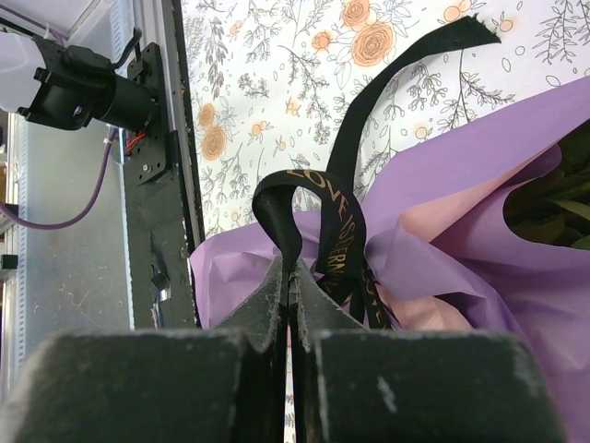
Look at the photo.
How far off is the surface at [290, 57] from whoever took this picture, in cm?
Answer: 36.5
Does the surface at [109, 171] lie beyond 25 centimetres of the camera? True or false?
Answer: True.
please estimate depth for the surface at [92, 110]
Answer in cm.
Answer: 41.3
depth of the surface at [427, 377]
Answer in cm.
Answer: 3.1
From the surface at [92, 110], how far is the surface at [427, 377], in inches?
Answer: 18.7
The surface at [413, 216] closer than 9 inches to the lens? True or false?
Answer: True.
